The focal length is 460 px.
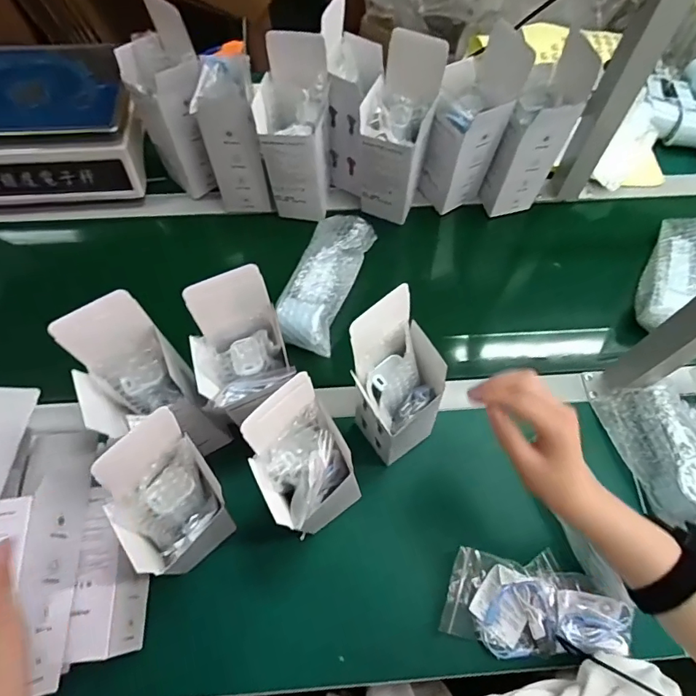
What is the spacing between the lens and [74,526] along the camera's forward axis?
462 mm

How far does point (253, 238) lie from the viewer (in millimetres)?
789

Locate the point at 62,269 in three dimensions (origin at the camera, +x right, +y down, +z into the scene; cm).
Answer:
(-60.6, -16.2, 102.4)

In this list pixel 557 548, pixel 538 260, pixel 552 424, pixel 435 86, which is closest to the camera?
pixel 552 424

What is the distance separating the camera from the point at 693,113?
2.563 feet

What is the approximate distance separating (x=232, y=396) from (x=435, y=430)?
0.879 ft

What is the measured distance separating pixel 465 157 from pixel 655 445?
44.1 cm

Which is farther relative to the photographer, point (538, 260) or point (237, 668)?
point (538, 260)

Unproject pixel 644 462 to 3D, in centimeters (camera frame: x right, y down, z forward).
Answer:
(35.5, 13.8, 53.5)

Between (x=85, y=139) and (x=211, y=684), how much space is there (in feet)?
2.37

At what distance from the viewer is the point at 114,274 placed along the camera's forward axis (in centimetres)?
108.0

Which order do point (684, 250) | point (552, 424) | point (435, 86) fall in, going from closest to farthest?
1. point (552, 424)
2. point (435, 86)
3. point (684, 250)

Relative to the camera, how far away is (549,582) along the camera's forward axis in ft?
1.63

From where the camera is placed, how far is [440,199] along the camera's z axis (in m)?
0.72

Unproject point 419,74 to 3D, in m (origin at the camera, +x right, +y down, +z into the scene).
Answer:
(0.087, -0.328, 0.575)

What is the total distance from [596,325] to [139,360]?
2.727 ft

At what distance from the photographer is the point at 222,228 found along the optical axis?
0.78 metres

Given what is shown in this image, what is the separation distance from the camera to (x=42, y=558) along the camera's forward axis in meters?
0.43

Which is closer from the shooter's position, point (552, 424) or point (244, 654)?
point (552, 424)

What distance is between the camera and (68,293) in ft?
3.41

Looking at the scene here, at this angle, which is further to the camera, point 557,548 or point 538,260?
point 538,260

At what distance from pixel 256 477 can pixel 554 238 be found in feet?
2.38

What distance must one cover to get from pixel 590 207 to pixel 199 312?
72.9 centimetres
